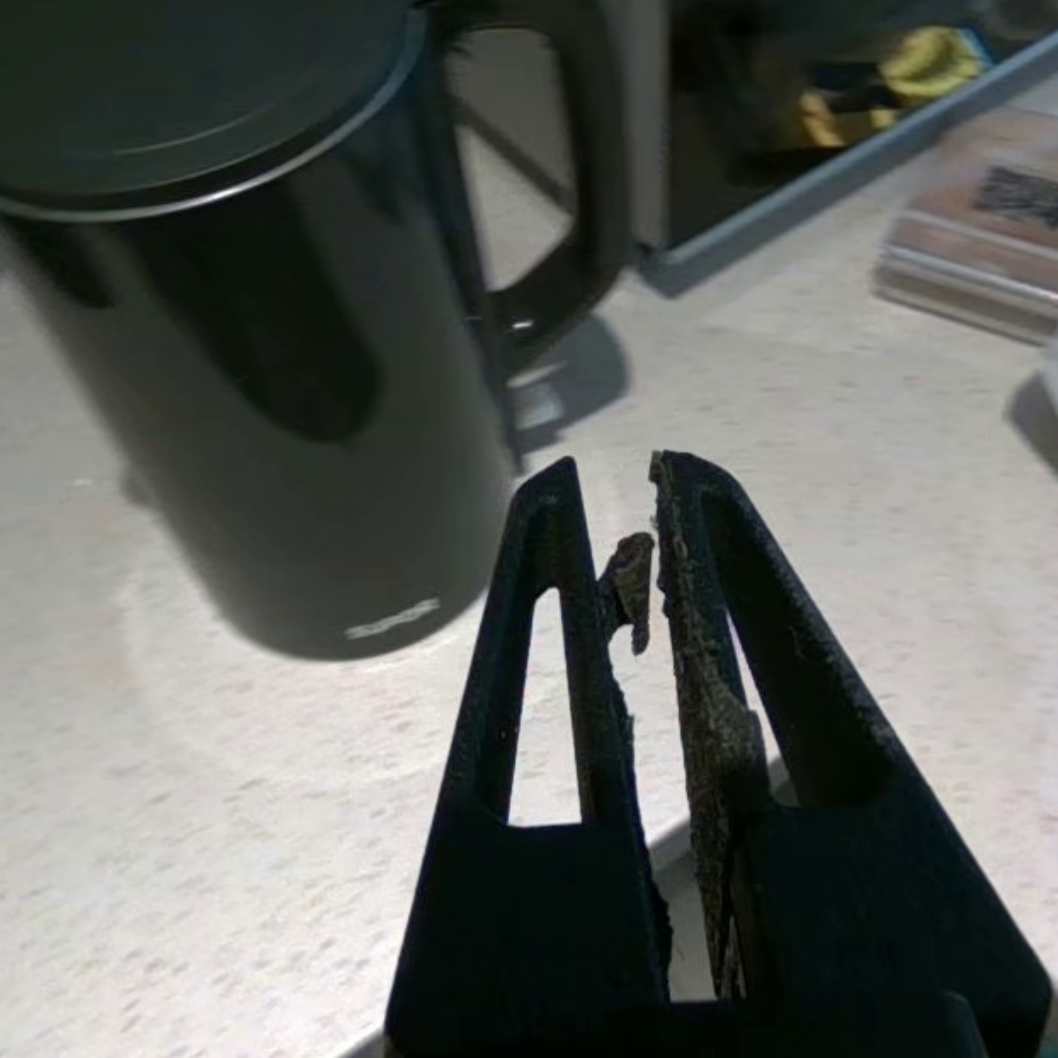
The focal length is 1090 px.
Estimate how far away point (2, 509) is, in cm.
46.2
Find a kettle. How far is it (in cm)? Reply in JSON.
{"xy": [182, 114], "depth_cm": 24.2}
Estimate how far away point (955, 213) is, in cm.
48.7
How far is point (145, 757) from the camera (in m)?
0.398
